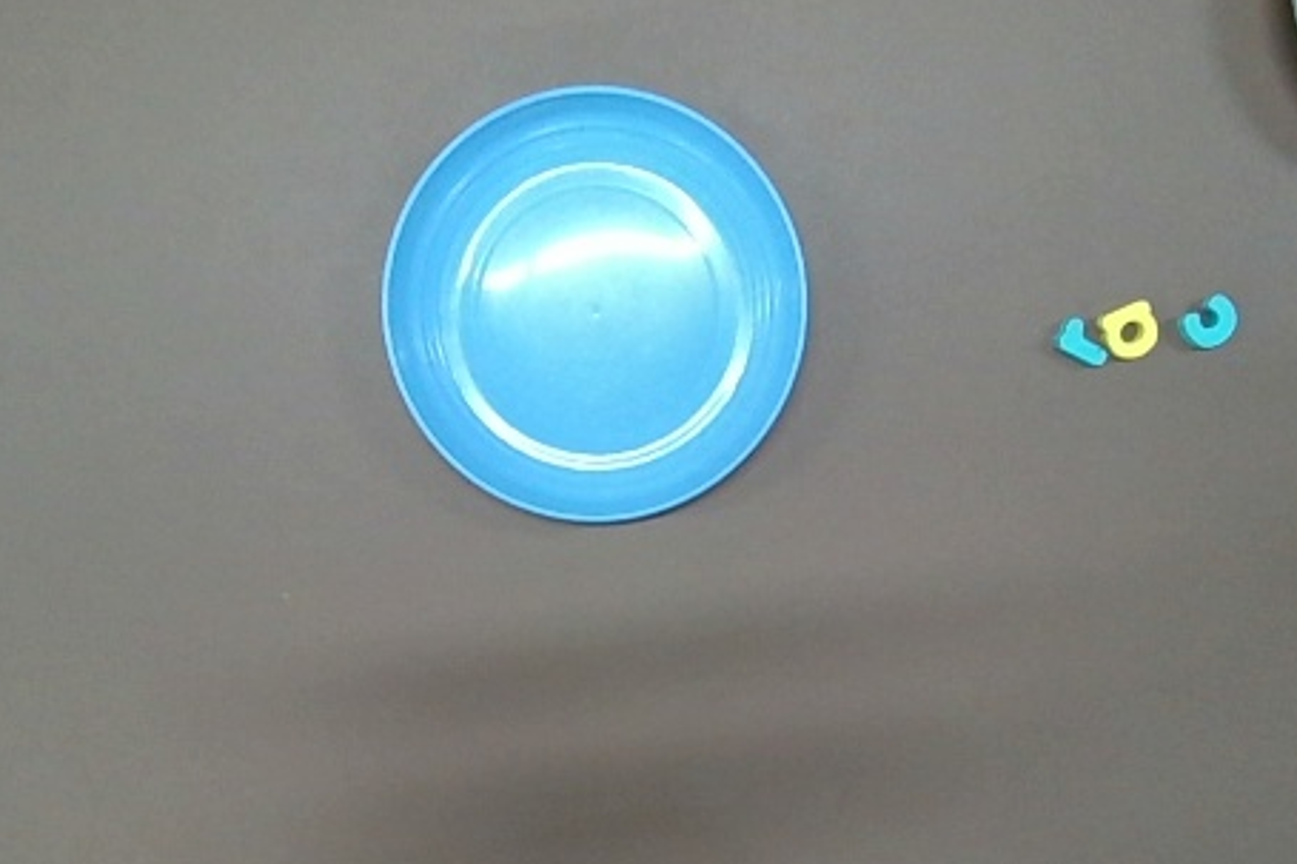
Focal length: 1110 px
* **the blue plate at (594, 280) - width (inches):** 8
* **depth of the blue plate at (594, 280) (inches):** 21
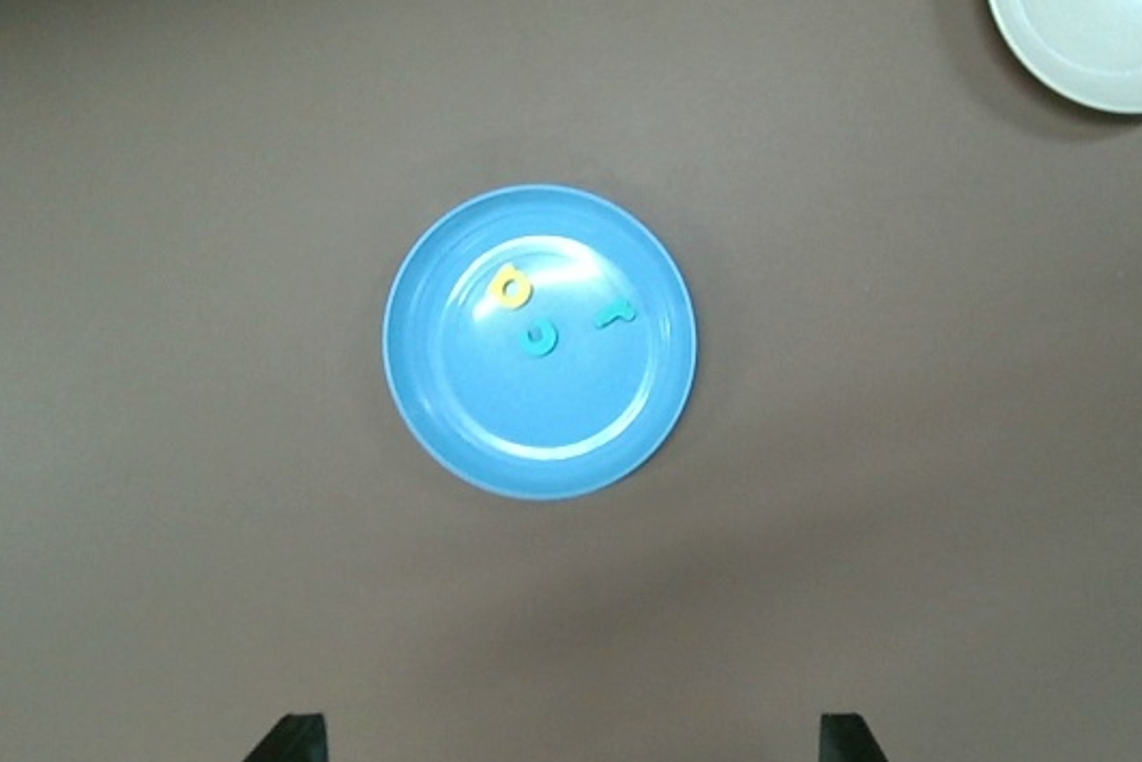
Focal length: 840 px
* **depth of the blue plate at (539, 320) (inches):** 21
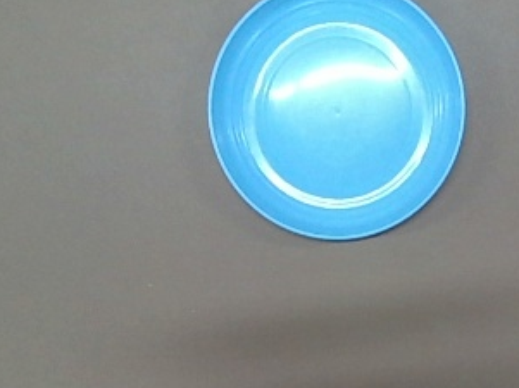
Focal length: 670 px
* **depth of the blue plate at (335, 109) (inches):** 21
